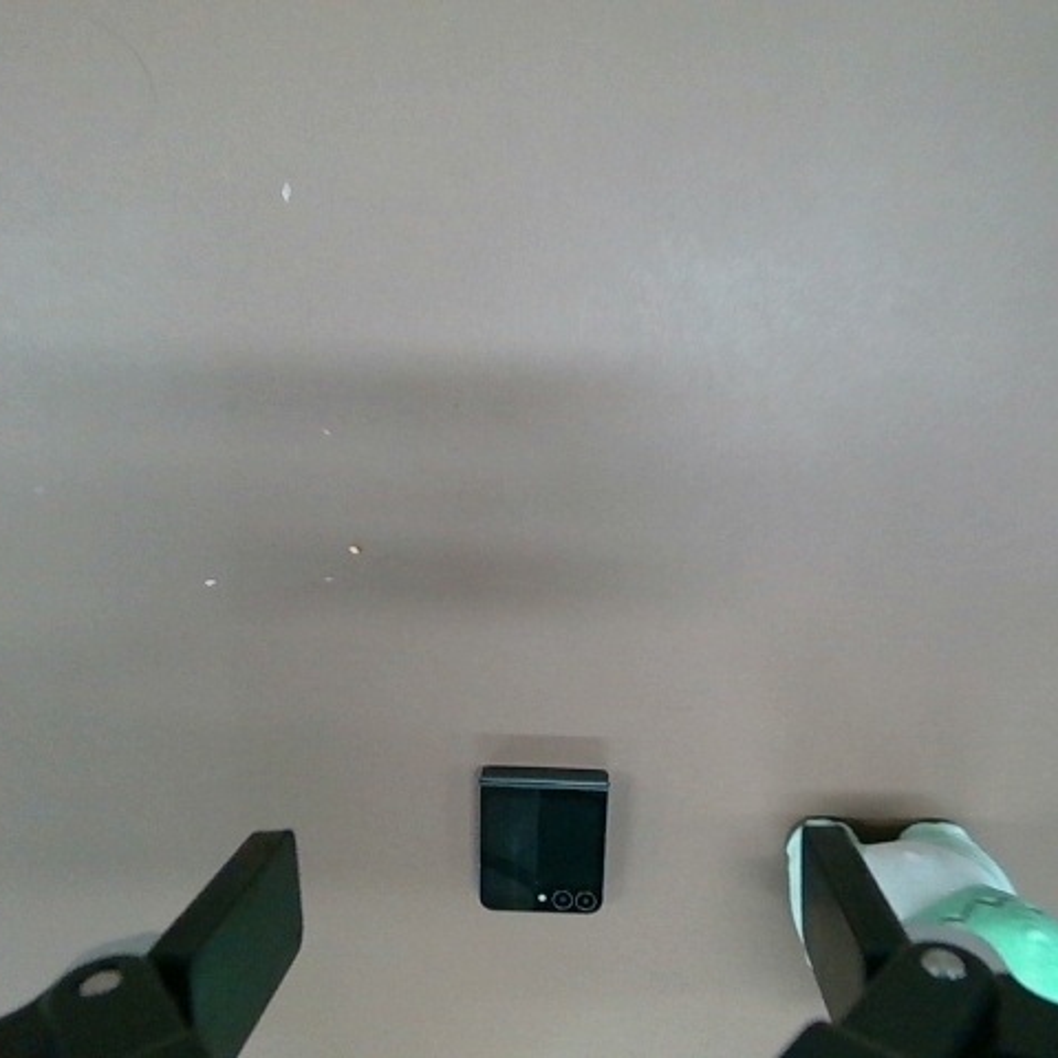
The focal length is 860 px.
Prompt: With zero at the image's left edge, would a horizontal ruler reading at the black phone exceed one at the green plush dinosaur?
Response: no

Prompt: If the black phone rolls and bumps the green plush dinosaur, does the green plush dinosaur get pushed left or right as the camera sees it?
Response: right

